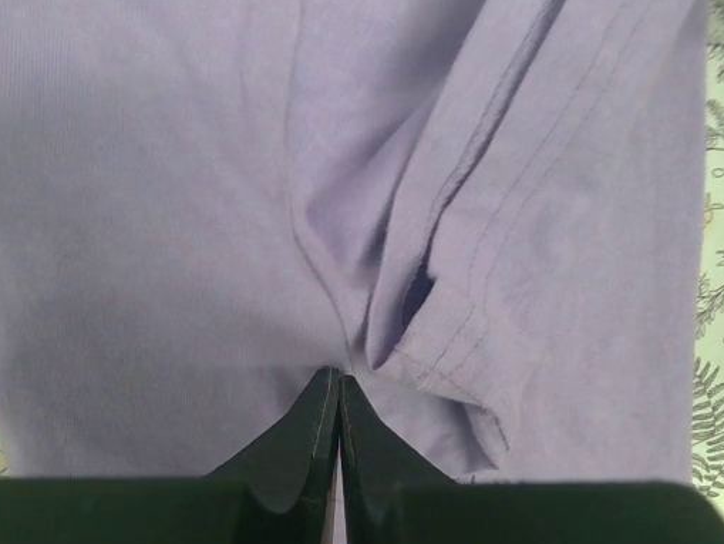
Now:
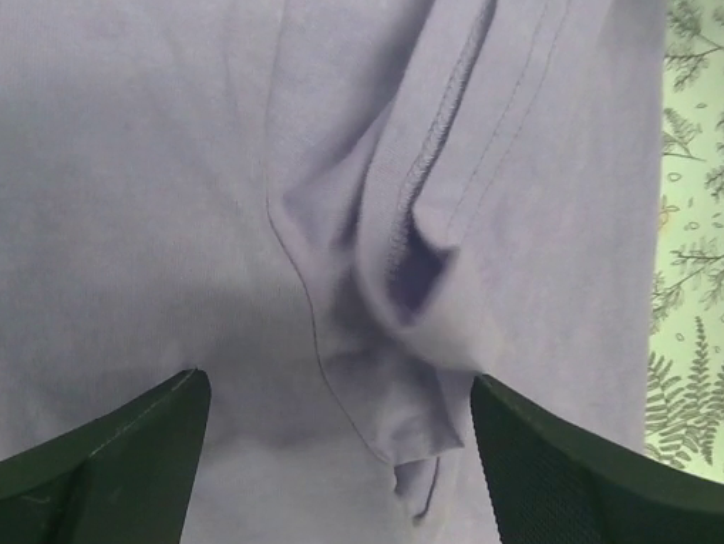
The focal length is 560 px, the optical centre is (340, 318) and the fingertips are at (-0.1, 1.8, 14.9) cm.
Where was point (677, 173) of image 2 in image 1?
[722, 168]
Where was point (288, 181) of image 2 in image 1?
[311, 194]
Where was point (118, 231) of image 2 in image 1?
[138, 257]
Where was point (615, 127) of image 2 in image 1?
[653, 124]
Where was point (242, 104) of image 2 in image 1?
[259, 120]
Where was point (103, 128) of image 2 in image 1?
[116, 152]
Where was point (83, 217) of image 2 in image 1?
[101, 244]
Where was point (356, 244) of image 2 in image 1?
[382, 263]
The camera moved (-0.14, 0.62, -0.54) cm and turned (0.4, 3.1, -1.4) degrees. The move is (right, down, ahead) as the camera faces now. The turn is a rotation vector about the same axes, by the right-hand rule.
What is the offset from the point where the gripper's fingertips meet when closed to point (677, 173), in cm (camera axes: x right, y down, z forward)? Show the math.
Same point in image 1: (722, 168)
Lens distortion: small
With the camera's turn undone = (722, 168) rotated by (-0.4, -3.1, 1.4) degrees = (682, 186)
Parallax in y = 186 - 173 = 13 px
Pixels from centre = 186 - 318 = -132 px
Depth = (focal length · move down - pixels from centre · move ahead) / parallax = (560 · 0.62 - (-132) · (-0.54)) / 13 = (347.2 - 71.28) / 13 = 275.92 / 13 = 21.2 cm
Right of the camera ≈ 13.0 cm
Down from the camera ≈ -5.6 cm
From the fingertips = (right, down, depth) - fingertips = (13.0, -5.6, 21.2) - (-0.1, 1.8, 14.9) = (13.1, -7.4, 6.3) cm
Between the fingers? no
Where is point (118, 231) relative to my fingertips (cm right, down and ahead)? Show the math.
Same point in image 1: (138, 257)
Lens distortion: small
With the camera's turn undone = (138, 257) rotated by (-0.4, -3.1, 1.4) degrees = (105, 254)
Parallax in y = 254 - 231 = 23 px
Pixels from centre = 254 - 318 = -64 px
Depth = (focal length · move down - pixels from centre · move ahead) / parallax = (560 · 0.62 - (-64) · (-0.54)) / 23 = (347.2 - 34.56) / 23 = 312.64 / 23 = 13.6 cm
Right of the camera = (x - centre x) · depth / focal length = (118 - 340) · 13.6 / 560 = -5.4 cm
Down from the camera = (y - centre y) · depth / focal length = (231 - 318) · 13.6 / 560 = -2.1 cm
From the fingertips = (right, down, depth) - fingertips = (-5.4, -2.1, 13.6) - (-0.1, 1.8, 14.9) = (-5.3, -3.9, -1.3) cm
Between the fingers? no
